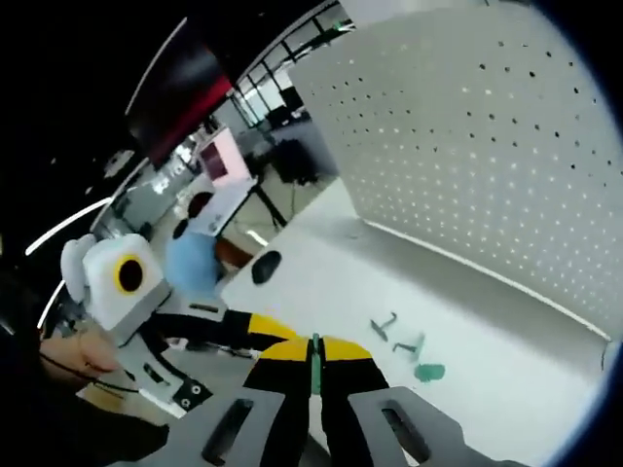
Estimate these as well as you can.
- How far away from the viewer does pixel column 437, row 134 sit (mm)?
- 187 millimetres.
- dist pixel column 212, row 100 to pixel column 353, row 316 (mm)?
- 661 millimetres.
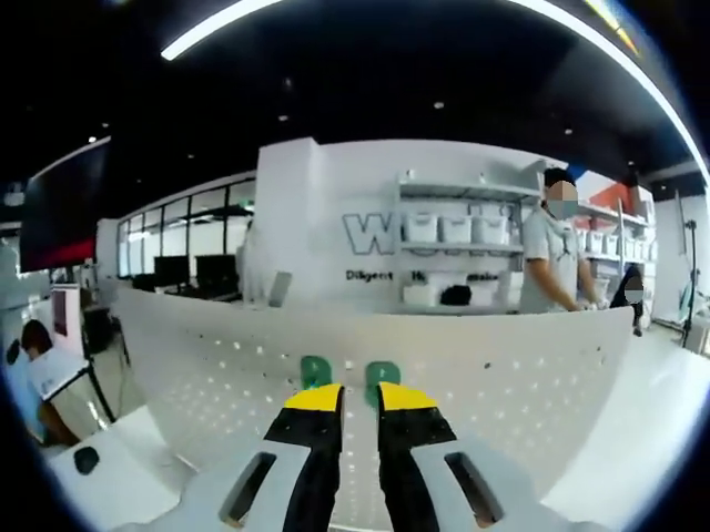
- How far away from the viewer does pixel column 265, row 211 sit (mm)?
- 2586 millimetres.
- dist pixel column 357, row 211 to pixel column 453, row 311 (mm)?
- 1530 millimetres.
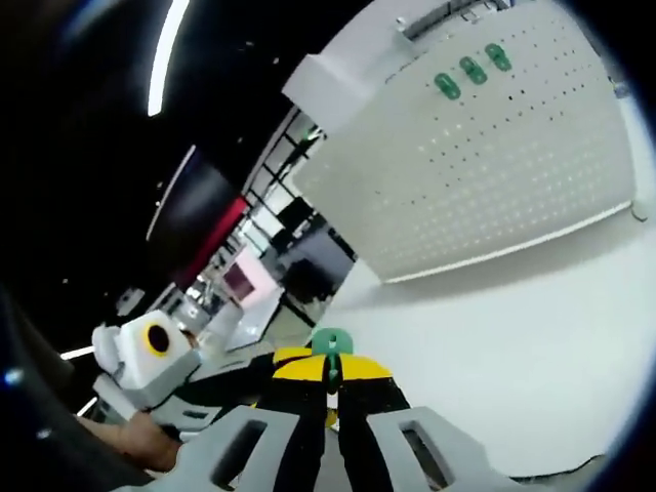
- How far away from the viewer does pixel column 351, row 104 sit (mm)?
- 2220 millimetres.
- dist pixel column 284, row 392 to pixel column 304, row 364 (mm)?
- 27 millimetres.
